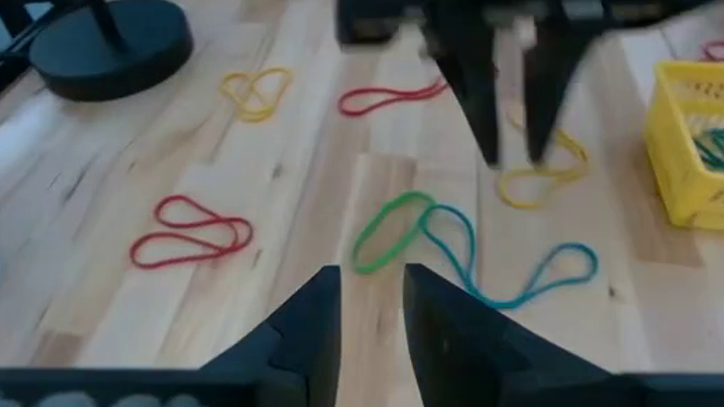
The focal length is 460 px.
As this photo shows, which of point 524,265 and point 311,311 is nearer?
point 311,311

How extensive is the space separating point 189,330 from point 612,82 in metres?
0.393

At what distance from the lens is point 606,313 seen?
0.880 ft

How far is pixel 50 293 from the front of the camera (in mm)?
279

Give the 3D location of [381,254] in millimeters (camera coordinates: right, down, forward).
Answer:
(12, 33, 296)

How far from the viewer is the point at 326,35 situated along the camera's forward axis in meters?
0.472

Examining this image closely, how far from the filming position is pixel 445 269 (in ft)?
0.946

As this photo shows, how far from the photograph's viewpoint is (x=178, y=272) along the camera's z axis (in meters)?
0.288

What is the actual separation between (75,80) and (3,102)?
87mm

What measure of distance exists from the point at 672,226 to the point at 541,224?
83 millimetres

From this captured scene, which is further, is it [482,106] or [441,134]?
[441,134]

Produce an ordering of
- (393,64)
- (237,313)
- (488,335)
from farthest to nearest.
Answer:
(393,64) → (237,313) → (488,335)

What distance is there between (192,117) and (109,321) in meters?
0.193

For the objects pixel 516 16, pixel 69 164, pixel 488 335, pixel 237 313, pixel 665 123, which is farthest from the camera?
pixel 69 164

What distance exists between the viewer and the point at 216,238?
0.306 metres

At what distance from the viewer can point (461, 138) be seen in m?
0.366

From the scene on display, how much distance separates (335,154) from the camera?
356mm

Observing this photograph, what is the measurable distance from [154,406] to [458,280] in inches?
10.29

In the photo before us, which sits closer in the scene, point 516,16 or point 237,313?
point 516,16

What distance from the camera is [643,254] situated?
29.4cm

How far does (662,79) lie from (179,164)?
0.350 metres

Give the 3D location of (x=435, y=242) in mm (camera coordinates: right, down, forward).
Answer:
(48, 26, 301)

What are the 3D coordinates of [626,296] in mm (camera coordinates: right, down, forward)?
(154, 55, 275)
